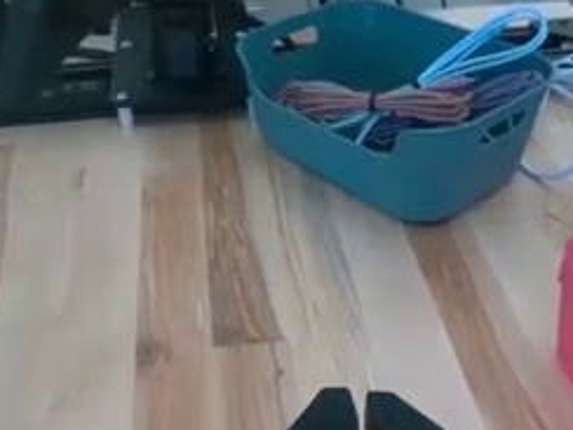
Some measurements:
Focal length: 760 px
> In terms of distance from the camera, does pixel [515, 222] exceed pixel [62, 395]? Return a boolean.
True
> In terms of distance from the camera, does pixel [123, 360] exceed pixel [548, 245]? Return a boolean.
False
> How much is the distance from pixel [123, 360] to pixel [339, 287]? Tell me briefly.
Close to 5.4 inches.
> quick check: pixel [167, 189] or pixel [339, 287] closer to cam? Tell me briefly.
Pixel [339, 287] is the nearer one.
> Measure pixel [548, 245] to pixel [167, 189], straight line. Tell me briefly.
It's about 10.5 inches.
